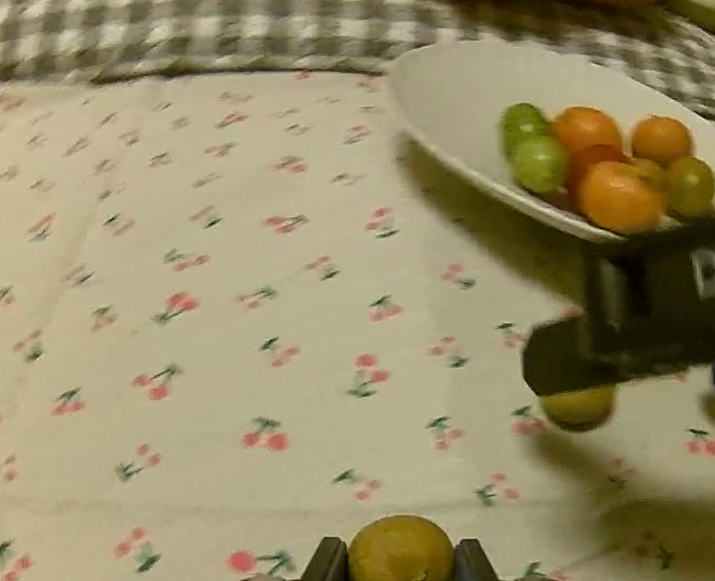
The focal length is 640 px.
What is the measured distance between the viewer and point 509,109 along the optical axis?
1.017ft

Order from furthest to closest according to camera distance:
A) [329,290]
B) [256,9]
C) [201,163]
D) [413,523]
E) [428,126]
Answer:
[256,9], [201,163], [428,126], [329,290], [413,523]

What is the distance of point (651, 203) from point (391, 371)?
0.426 feet

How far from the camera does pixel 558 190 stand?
0.929 ft

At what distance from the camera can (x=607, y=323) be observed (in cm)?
8.8

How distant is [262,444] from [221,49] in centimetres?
28.6

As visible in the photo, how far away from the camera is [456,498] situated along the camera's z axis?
177mm

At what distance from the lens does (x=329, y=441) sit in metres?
0.192

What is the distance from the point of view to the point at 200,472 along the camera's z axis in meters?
0.179

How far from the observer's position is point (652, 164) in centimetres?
29.9

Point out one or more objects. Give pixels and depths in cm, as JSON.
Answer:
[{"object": "white plate", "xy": [460, 85], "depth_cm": 33.1}]

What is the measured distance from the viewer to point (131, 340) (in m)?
0.218

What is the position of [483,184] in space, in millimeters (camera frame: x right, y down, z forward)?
(45, -39, 227)

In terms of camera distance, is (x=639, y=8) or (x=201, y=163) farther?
(x=639, y=8)

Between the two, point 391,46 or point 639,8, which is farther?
point 639,8

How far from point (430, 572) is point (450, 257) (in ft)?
0.481

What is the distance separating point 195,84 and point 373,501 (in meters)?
0.300

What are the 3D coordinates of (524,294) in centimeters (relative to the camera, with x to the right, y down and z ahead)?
(6.6, 0.1, 24.8)
